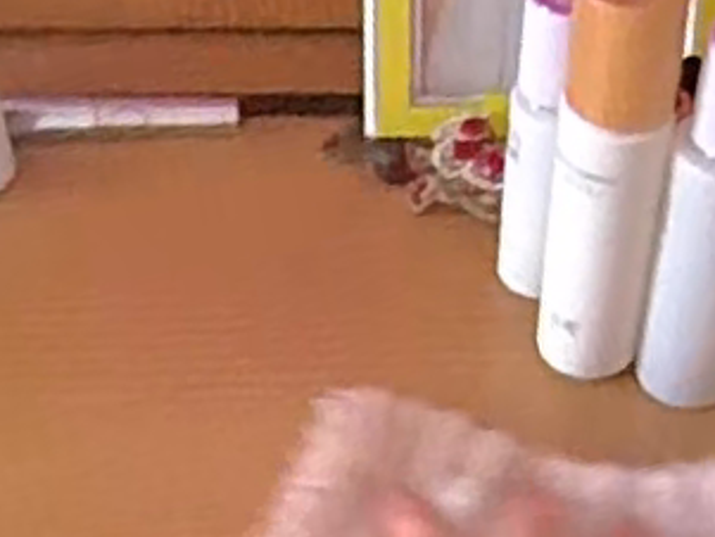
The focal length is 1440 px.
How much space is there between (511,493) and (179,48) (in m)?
0.33

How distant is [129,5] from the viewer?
72.2 cm

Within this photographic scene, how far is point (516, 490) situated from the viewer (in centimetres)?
51.2

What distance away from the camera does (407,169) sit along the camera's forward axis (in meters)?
0.66

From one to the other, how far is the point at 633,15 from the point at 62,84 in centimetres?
36.1

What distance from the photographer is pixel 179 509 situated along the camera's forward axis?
2.052ft

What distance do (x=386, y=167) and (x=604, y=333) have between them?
0.512 feet

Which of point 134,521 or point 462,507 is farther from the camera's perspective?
point 134,521

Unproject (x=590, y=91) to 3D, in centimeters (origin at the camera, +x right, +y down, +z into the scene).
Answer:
(7.9, -6.0, 48.2)

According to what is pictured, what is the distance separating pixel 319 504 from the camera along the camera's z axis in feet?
1.69

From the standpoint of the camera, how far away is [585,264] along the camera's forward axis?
21.10 inches

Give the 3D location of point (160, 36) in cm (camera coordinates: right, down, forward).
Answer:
(-9.8, -11.6, 73.2)

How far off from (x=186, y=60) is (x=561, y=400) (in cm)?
26.5

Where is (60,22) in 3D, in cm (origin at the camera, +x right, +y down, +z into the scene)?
(-14.4, -12.0, 72.1)

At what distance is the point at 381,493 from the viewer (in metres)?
0.51

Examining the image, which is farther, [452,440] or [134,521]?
[134,521]

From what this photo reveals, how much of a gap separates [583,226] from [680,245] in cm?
3.7

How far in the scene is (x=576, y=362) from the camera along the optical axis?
56.6 centimetres

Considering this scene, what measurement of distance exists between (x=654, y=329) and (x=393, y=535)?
0.444ft

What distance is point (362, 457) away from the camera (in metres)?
0.53
